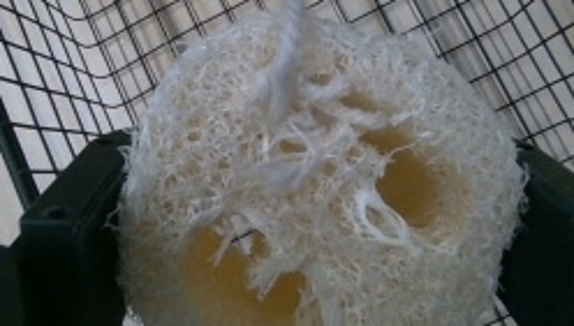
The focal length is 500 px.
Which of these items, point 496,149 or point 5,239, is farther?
point 5,239

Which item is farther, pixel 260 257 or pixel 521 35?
pixel 521 35

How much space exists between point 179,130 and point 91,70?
154mm

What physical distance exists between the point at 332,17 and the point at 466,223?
13.7cm

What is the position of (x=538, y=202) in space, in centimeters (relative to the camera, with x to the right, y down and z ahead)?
(3.6, 0.5, 7.4)

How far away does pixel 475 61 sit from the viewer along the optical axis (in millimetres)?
184

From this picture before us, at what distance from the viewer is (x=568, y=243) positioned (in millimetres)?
69

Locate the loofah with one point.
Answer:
(320, 216)

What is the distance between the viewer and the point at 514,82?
0.602ft

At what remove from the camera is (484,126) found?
0.063 m

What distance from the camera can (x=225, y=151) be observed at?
0.060 metres

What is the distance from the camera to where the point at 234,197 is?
62 mm

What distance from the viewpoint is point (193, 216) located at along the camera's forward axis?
0.203ft

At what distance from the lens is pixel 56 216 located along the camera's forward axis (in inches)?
2.52

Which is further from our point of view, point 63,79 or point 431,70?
point 63,79

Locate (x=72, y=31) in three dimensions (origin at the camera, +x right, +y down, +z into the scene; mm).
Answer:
(-87, -53, 196)

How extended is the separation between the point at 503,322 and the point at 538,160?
125 mm
